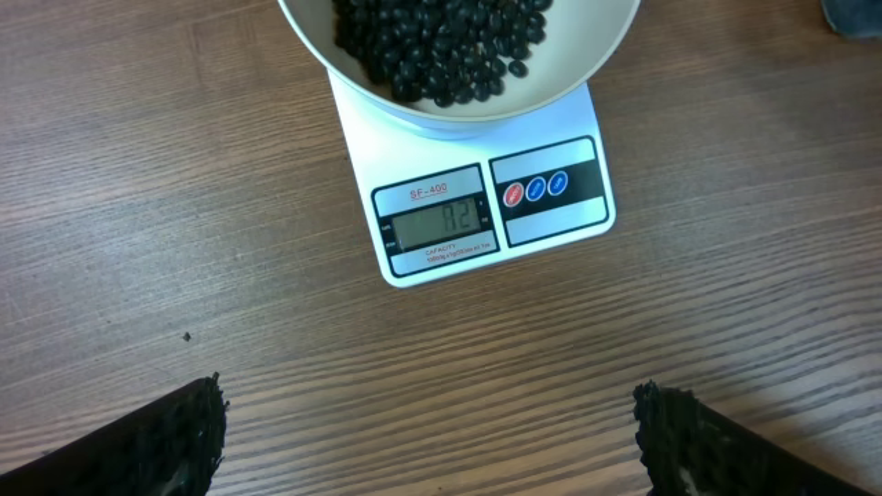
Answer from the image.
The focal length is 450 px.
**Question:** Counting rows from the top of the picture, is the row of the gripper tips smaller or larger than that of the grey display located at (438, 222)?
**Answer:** larger

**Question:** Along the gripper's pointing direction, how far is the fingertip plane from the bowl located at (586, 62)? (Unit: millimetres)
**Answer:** approx. 150 mm

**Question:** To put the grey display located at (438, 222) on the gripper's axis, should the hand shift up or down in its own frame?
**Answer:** down

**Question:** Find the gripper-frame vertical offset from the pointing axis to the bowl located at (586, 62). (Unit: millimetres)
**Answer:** 59 mm up

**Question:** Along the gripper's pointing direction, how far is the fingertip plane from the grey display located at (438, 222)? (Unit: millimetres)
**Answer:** approx. 179 mm

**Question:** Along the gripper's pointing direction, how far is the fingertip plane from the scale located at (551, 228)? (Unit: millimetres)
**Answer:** approx. 186 mm

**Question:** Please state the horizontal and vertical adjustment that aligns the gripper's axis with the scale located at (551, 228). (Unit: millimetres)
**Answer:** 69 mm right / 39 mm down

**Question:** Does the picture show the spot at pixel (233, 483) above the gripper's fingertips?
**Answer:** no

